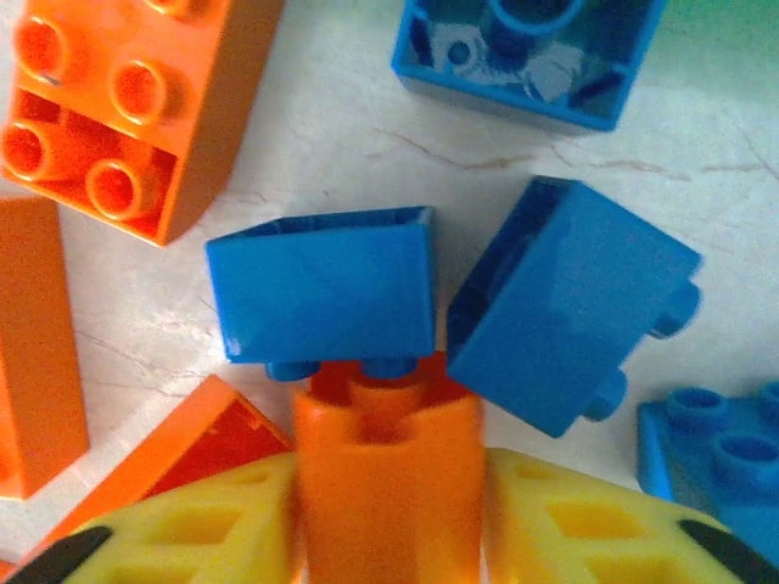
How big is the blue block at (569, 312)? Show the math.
True size ≈ 3.0 cm
Edges: (509, 410), (631, 214)
Apparent size = sqrt((631 - 509)^2 + (410 - 214)^2) = 231 px
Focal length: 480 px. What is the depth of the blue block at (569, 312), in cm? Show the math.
Depth = focal length * true size / apparent size = 480 * 3.0 / 231 = 6.2 cm
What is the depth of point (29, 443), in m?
0.101
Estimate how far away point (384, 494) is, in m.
0.067
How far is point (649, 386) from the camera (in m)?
0.096
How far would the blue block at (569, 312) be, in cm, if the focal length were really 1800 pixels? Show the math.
Depth = focal length * true size / apparent size = 1800 * 3.0 / 231 = 23.4 cm
